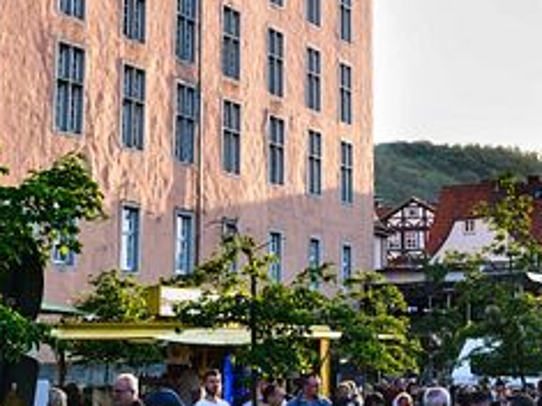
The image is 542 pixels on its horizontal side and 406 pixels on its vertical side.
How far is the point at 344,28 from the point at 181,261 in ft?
50.0

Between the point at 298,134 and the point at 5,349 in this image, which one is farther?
the point at 298,134

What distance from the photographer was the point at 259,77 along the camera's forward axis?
43881 mm

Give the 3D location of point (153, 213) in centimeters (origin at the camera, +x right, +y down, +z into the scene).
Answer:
(-354, 29, 3823)

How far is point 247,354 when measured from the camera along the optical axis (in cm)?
1992

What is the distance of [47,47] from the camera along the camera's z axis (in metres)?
34.1

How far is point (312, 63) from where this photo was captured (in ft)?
157

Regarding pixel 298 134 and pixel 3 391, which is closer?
pixel 3 391

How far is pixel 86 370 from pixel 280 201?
1203 cm

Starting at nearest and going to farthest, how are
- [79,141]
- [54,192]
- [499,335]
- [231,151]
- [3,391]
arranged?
[54,192]
[3,391]
[499,335]
[79,141]
[231,151]

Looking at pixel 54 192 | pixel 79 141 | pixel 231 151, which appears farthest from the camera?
pixel 231 151

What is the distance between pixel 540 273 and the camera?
2790cm

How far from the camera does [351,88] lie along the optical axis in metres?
50.6

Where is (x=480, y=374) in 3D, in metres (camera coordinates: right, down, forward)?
(4.81, 3.92, 28.60)

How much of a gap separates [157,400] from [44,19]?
2754 centimetres

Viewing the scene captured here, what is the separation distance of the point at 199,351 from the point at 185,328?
116 inches

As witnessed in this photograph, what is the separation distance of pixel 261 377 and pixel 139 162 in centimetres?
1787

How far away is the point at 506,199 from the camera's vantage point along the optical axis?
28327mm

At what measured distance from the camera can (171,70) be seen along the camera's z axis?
3940 cm

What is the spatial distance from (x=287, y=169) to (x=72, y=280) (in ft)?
41.5

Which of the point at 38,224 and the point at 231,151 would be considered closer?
the point at 38,224

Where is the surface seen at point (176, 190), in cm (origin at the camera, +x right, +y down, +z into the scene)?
(-294, -42, 3939)

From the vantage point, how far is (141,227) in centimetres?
3765
